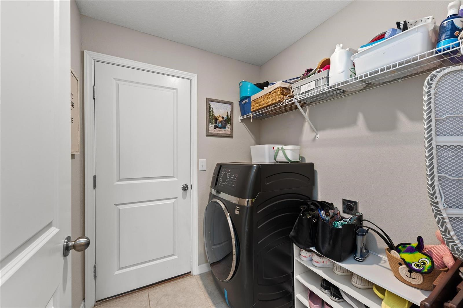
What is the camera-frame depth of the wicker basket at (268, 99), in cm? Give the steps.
Opposite edges: (251, 109), (290, 89)
Real span across the view ≈ 39.6 cm
Span in the image = √((290 − 251)² + (109 − 89)²) = 44 px
Focal length ≈ 200 px
Depth = focal length × real span / span in the image = 200 × 39.6 / 44 = 180.0 cm
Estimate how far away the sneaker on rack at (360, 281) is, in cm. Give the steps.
Opposite edges: (351, 277), (372, 287)
Real span across the view ≈ 13.7 cm
Span in the image = √((372 − 351)² + (287 − 277)²) = 23 px
Depth = focal length × real span / span in the image = 200 × 13.7 / 23 = 119.1 cm
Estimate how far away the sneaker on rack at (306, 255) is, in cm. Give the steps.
Opposite edges: (299, 255), (312, 255)
Real span across the view ≈ 9.8 cm
Span in the image = 312 − 299 = 13 px
Depth = focal length × real span / span in the image = 200 × 9.8 / 13 = 150.8 cm
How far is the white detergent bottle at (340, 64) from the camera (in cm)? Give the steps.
Opposite edges: (341, 43), (339, 82)
Real span across the view ≈ 25.6 cm
Span in the image = √((341 − 339)² + (82 − 43)²) = 39 px
Depth = focal length × real span / span in the image = 200 × 25.6 / 39 = 131.3 cm
